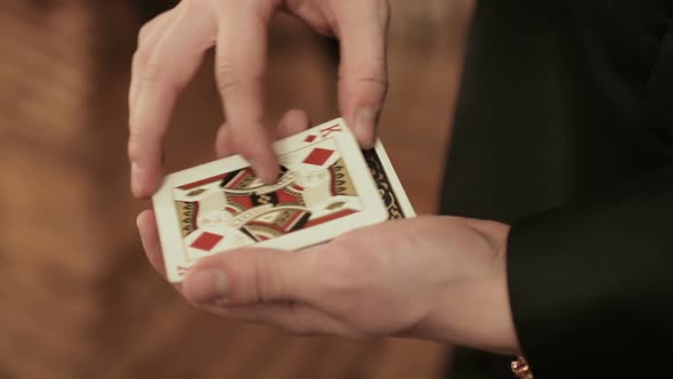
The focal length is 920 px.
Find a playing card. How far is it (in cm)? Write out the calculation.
Position in the image: (269, 210)
Endpoints: (160, 228), (388, 171)
Apparent span = sqrt((388 - 160)^2 + (228 - 171)^2) = 235 px
Physical span: about 8.9 cm
Depth = focal length * physical span / apparent span = 920 * 8.9 / 235 = 34.8 cm
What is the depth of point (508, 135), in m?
0.386
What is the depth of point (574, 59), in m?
0.352
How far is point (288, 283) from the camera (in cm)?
29.0
